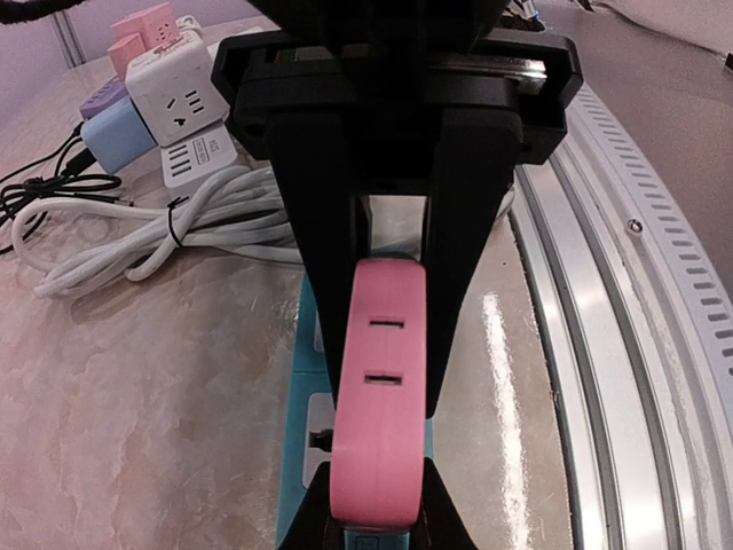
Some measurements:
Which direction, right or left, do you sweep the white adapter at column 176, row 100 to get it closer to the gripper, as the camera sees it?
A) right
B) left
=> A
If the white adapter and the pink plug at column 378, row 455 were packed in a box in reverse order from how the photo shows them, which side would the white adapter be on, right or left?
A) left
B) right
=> B
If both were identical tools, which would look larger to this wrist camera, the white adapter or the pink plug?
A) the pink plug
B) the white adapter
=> A
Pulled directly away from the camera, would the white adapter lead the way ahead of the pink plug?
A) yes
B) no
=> A
